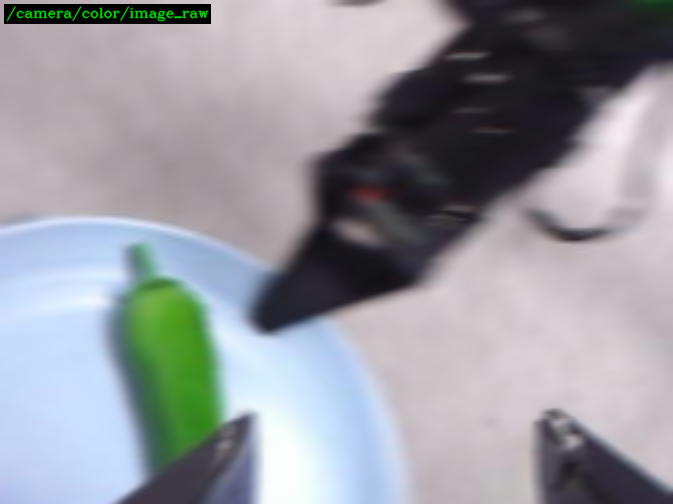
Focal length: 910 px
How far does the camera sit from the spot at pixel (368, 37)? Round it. 70 cm
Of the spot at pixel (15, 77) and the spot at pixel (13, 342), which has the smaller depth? The spot at pixel (13, 342)
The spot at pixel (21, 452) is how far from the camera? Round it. 32 cm
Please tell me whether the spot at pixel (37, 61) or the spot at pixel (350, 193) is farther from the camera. The spot at pixel (37, 61)
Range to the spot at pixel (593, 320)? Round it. 56 cm
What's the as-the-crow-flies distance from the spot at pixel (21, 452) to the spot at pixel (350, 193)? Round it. 14 cm
